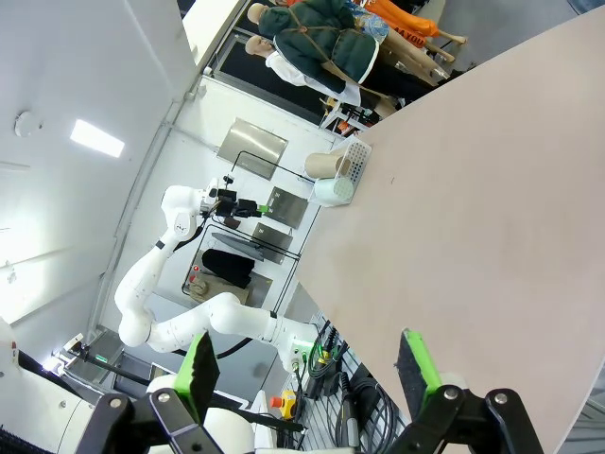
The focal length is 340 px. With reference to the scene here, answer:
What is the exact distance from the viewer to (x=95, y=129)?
235.9cm

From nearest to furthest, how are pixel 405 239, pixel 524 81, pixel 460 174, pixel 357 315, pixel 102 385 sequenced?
pixel 524 81
pixel 460 174
pixel 405 239
pixel 357 315
pixel 102 385

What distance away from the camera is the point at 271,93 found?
4459 millimetres

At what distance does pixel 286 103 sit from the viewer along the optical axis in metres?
4.502

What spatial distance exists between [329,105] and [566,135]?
11.258 feet

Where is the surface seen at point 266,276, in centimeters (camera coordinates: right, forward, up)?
(-48.1, 441.8, -47.1)

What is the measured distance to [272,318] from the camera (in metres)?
1.136

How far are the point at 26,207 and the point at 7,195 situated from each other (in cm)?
29.2

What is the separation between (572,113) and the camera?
0.296 metres

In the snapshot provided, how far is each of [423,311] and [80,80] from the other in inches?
97.47

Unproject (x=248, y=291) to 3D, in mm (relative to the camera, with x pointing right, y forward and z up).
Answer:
(-697, 4279, -651)

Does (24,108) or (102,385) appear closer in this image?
(24,108)

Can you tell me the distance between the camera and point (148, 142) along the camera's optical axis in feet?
12.266

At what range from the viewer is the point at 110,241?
12.412 ft

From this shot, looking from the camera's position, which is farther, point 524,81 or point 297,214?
point 297,214

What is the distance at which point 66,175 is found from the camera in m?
2.236

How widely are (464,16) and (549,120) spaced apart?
3350 mm

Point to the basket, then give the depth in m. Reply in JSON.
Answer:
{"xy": [356, 161], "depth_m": 1.001}
